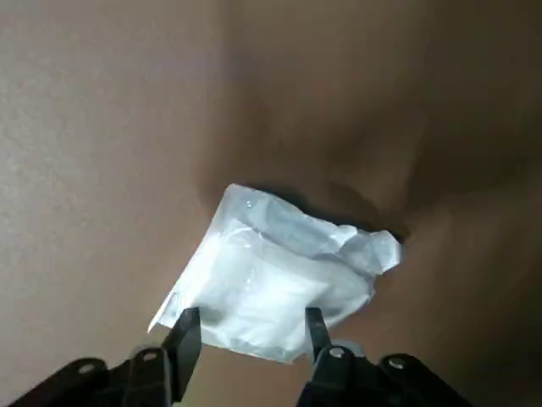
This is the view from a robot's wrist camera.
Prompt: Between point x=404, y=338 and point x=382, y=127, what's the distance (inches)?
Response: About 6.6 inches, straight-line.

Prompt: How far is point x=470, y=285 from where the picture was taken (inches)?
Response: Roughly 7.9 inches.

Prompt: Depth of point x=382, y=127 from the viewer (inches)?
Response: It's 5.0 inches away.

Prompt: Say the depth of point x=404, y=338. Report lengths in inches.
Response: The depth is 9.0 inches.

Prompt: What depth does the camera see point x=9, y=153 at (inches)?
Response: 4.5 inches, roughly.

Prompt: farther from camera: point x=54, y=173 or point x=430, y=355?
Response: Point x=430, y=355, I'd say.

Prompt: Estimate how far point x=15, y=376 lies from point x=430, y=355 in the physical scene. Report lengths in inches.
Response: Around 11.1 inches, point to point.

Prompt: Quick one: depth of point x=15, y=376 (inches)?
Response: It's 7.7 inches away.

